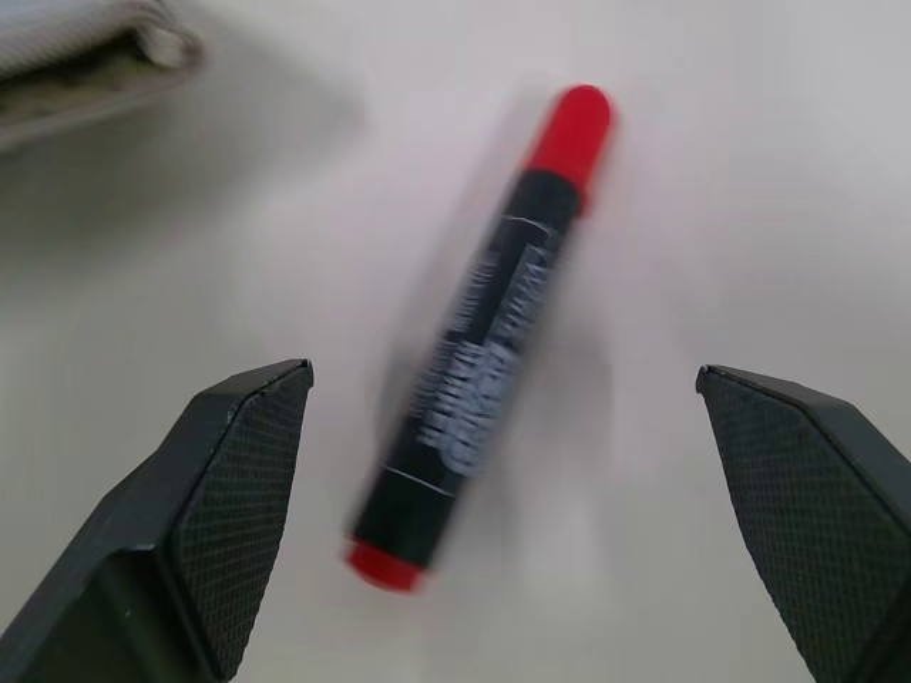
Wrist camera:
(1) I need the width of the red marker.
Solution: 0.7 inches
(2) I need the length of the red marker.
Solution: 4.7 inches
